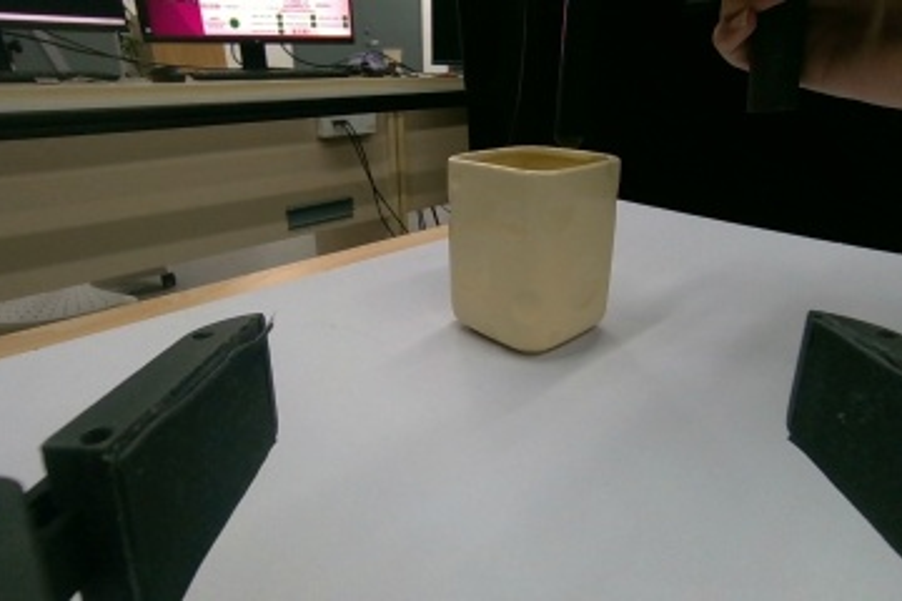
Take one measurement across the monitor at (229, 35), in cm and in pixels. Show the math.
True size ~ 58.7 cm
Edge pixels: (144, 35), (354, 35)
Apparent size = 354 - 144 = 210 px
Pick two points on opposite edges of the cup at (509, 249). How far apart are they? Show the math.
True size ~ 9.8 cm
Edge pixels: (449, 249), (612, 249)
Apparent size = 612 - 449 = 163 px
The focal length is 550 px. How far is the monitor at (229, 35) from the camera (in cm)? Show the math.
Distance = focal length * true size / apparent size = 550 * 58.7 / 210 = 153.7 cm
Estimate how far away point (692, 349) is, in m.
0.332
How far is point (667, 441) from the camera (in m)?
0.251
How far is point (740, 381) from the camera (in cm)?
29.6
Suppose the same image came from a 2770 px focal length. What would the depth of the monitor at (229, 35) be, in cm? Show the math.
Distance = focal length * true size / apparent size = 2770 * 58.7 / 210 = 774.3 cm
